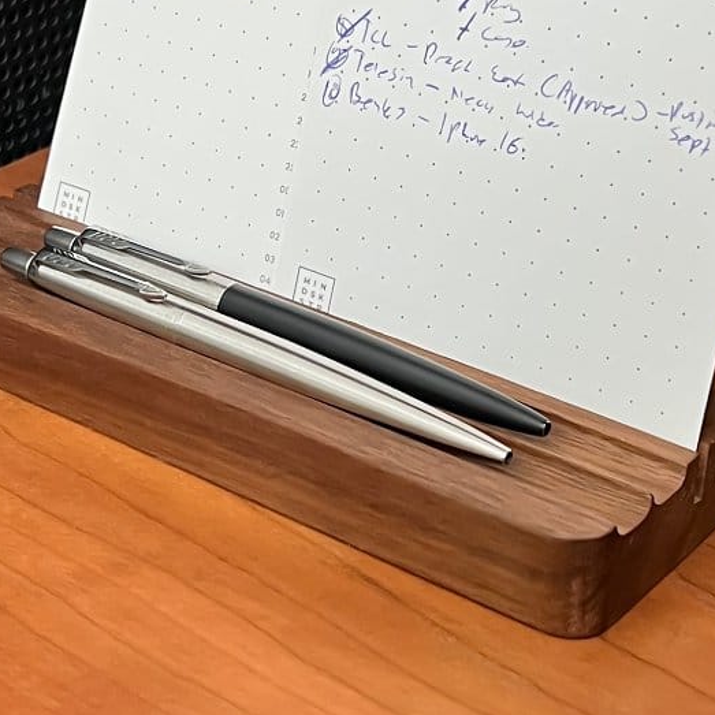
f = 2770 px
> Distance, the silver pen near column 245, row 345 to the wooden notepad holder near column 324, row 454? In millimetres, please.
37 mm.
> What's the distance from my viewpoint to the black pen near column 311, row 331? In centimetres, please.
59.0 cm.
